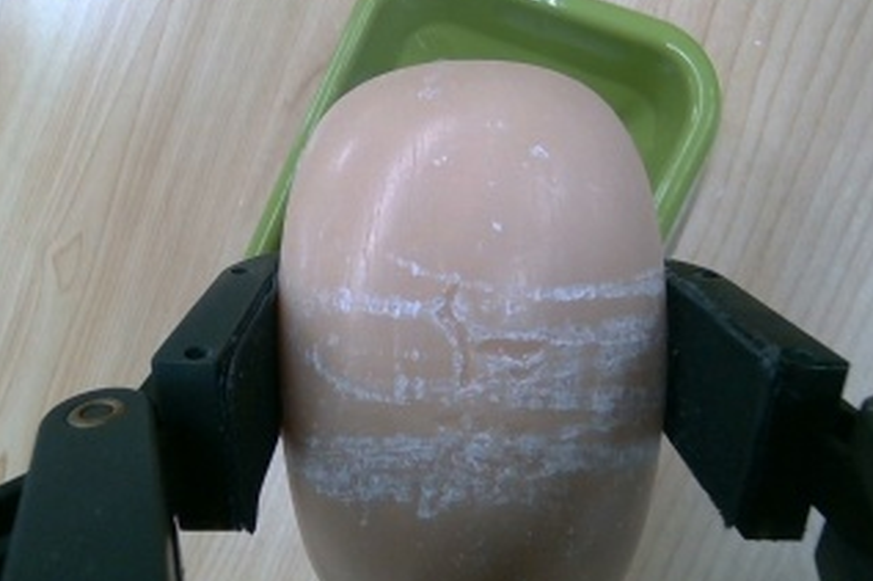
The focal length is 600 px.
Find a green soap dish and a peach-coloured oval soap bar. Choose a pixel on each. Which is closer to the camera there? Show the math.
Green soap dish: pixel (442, 6), depth ≈ 14.9 cm
Peach-coloured oval soap bar: pixel (472, 268), depth ≈ 6.7 cm
Depths: 6.7 < 14.9
Closer: peach-coloured oval soap bar
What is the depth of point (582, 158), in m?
0.07
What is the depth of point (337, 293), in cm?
7.0
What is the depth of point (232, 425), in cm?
6.7
